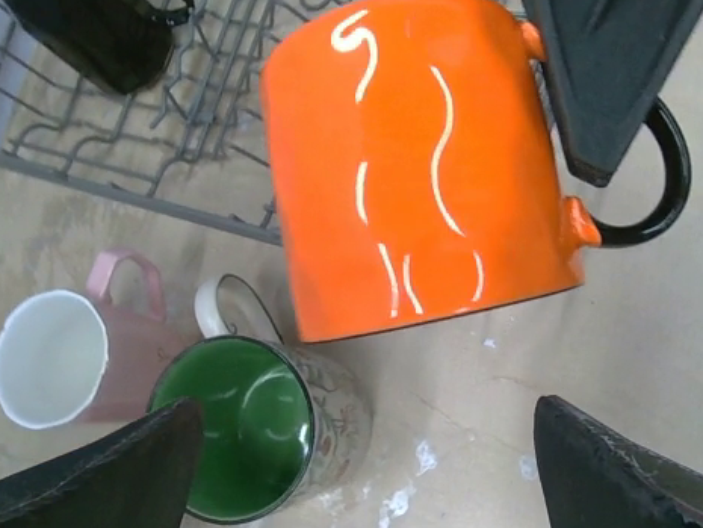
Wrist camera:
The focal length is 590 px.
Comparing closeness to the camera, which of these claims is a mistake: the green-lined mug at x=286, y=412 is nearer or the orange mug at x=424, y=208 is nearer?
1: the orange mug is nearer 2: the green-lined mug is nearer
2
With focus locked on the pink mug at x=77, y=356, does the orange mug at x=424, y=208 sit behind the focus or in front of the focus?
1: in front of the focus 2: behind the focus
1
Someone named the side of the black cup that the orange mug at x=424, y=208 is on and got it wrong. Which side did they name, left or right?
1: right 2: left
2
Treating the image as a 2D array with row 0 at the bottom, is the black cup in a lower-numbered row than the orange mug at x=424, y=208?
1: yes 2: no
2
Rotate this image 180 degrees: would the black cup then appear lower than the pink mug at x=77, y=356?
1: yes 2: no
1
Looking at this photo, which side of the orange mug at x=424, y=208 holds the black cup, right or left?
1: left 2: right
1
